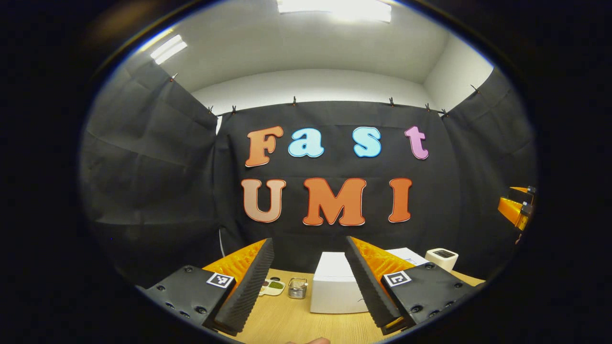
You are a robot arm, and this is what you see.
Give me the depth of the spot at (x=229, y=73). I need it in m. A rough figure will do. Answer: approximately 1.92 m
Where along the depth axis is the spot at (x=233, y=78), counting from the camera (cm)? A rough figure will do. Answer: approximately 208 cm
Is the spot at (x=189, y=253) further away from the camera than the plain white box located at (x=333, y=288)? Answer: yes
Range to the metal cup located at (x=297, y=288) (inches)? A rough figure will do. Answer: approximately 19 in
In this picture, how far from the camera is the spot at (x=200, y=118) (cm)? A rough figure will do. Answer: approximately 92 cm
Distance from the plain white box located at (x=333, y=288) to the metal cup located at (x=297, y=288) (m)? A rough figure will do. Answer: approximately 0.25 m
